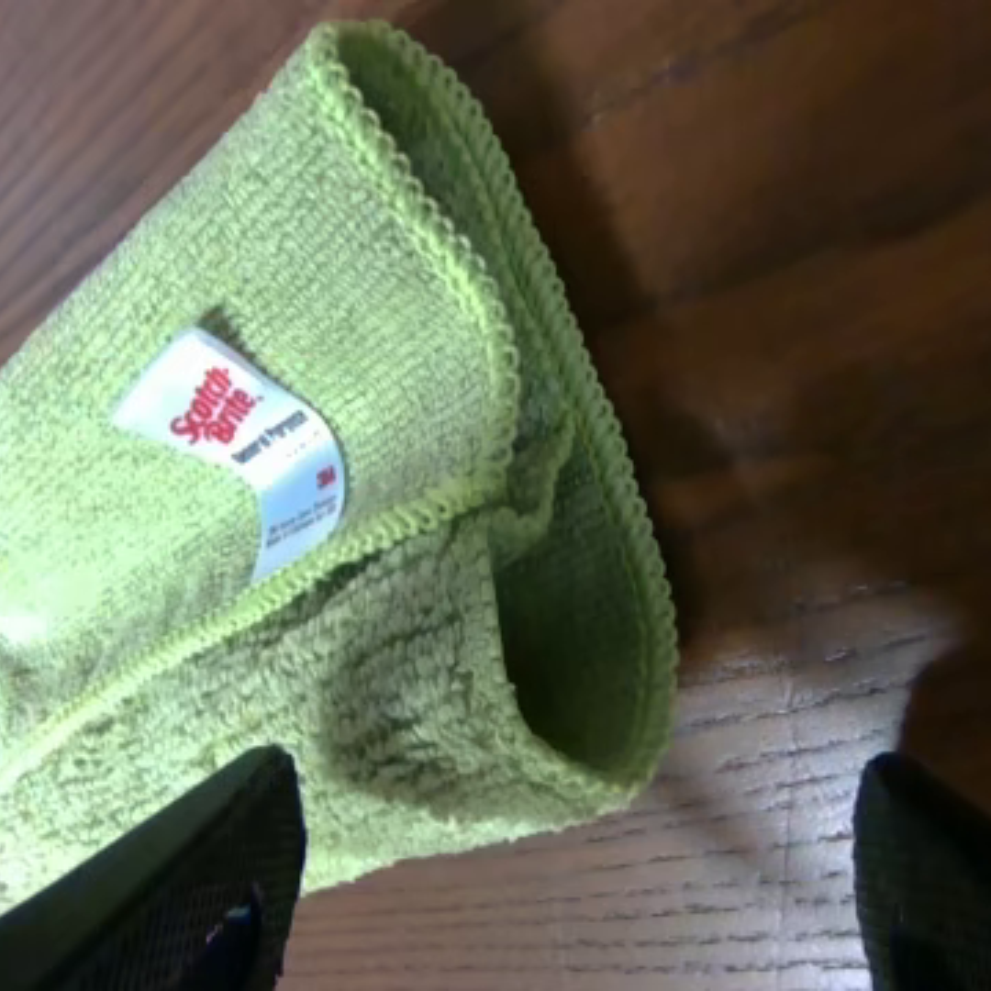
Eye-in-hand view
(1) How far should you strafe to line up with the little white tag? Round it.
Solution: My estimate is 5 cm left.
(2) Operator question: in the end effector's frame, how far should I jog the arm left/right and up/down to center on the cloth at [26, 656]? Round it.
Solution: The gripper should go 11 cm left and 3 cm down.
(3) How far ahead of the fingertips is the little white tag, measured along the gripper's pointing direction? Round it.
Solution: Around 4 cm to go.
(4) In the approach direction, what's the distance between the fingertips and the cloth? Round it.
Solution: Roughly 7 cm.
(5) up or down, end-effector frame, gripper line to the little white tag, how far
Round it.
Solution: 3 cm up in the wrist view.
